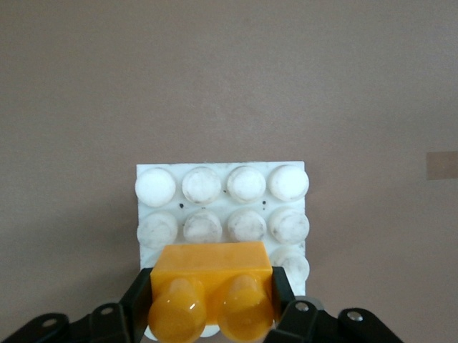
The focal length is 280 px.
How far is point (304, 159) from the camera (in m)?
0.222
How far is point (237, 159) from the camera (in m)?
0.216
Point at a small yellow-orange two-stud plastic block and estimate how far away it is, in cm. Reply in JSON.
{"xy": [218, 282], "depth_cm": 13.9}
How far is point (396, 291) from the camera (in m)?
0.235
